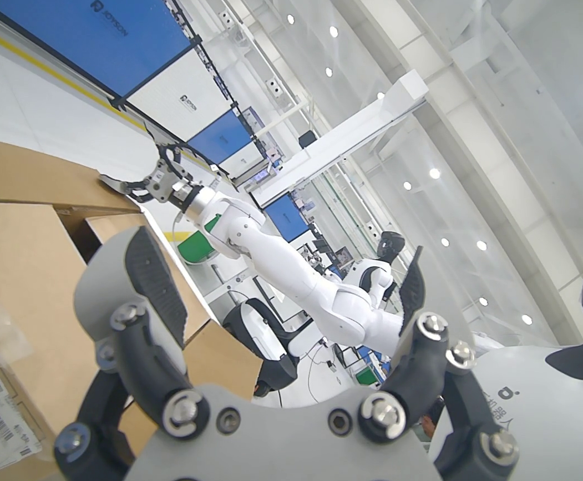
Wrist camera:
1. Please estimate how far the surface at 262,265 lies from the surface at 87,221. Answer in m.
0.28 meters
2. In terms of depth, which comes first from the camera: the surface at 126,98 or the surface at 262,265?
the surface at 262,265
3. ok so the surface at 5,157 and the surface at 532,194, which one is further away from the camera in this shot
the surface at 532,194
